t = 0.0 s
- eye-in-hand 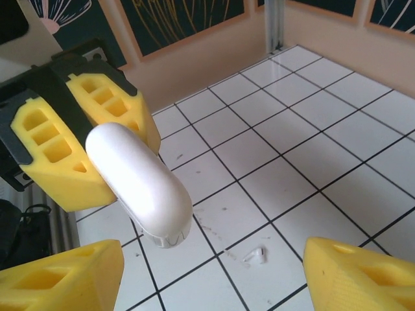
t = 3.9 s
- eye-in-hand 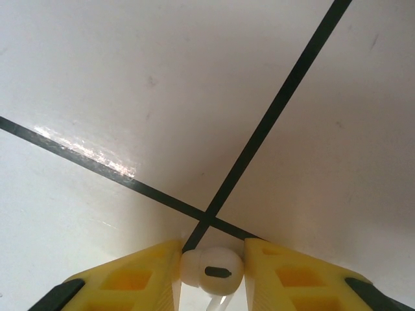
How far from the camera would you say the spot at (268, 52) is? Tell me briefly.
6.8 cm, roughly.
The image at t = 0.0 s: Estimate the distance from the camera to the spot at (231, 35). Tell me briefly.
72.2 cm, roughly.
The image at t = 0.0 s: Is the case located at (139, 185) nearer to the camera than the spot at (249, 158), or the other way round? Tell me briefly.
The case located at (139, 185), I think.
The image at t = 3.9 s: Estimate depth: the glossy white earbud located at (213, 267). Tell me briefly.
8.2 cm or so.
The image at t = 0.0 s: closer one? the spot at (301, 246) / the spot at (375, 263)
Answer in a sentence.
I'd say the spot at (375, 263).
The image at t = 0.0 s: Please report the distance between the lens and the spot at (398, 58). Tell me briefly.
51.3 cm.
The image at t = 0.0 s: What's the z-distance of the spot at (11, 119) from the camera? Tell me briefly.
12.2 cm from the camera.
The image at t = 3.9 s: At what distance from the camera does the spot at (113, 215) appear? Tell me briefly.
Looks like 8.9 cm.
